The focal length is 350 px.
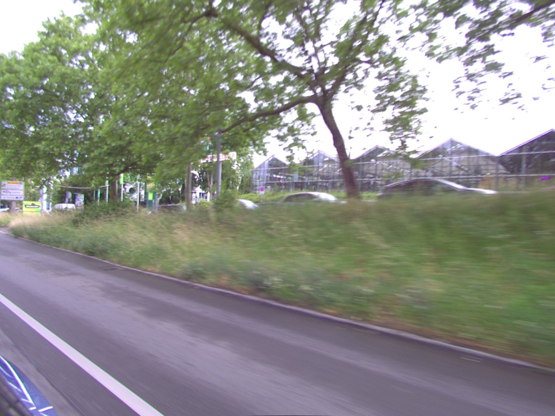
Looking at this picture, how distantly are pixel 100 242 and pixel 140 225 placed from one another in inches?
72.7

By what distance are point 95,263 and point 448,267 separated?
10928mm

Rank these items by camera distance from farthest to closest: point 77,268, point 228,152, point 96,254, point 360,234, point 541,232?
1. point 228,152
2. point 96,254
3. point 77,268
4. point 360,234
5. point 541,232

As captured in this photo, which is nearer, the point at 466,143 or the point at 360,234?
the point at 360,234

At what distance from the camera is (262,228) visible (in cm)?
1072

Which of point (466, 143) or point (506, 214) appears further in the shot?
point (466, 143)

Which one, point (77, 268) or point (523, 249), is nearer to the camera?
point (523, 249)

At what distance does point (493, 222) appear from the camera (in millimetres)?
6860

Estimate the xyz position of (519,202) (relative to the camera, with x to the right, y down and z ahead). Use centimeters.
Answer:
(523, -12, 725)

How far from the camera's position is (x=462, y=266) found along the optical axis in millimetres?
6030

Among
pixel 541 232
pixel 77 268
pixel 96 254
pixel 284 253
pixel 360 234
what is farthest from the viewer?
pixel 96 254

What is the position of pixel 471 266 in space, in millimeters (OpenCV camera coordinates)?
(3448, 1000, 6000)

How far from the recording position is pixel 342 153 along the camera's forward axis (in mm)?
11684

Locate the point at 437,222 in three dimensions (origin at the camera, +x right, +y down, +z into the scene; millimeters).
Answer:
(3576, 320, 7562)

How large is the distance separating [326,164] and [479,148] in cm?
1477

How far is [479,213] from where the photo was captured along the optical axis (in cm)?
754

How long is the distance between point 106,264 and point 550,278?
11.8m

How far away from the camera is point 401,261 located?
6462mm

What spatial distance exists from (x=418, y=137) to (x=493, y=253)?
6.53 meters

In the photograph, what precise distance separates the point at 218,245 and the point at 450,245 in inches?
238

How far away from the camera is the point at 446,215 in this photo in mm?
7611

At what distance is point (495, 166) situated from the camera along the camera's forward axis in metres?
29.4

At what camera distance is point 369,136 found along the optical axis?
12.5 metres
